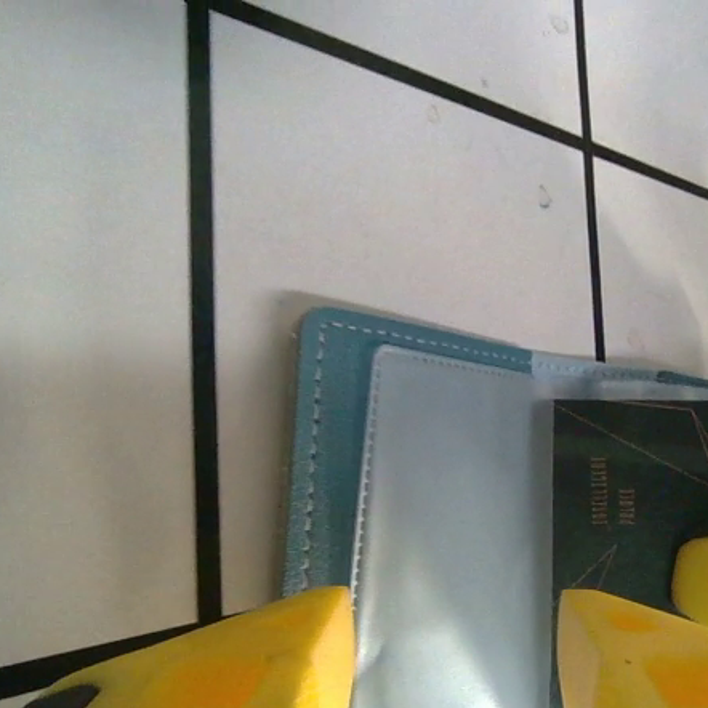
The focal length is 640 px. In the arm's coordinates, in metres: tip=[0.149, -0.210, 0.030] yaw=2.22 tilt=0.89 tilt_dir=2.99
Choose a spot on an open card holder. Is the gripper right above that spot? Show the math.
Open card holder: at (417, 465)
Where the gripper would land: (369, 595)
Gap right in the picture ≈ 0.010 m
Gap up in the picture ≈ 0.023 m
Picture right, in the arm's axes = (cos(yaw), sin(yaw)) = (cos(2.22), sin(2.22)) = (-0.605, 0.797)
Picture up, in the arm's axes = (-sin(yaw), cos(yaw)) = (-0.797, -0.605)
Move = gap right × picture right + gap up × picture up = 0.010 × (-0.605, 0.797) + 0.023 × (-0.797, -0.605) = (-0.024, -0.006) m
New position = tip + move = (0.149, -0.210) + (-0.024, -0.006) = (0.125, -0.216) m
Length of the move = √((-0.024)² + (-0.006)²) = 0.025 m
Lined up (within 0.02 m)? 0.025 ≥ 0.02, so no
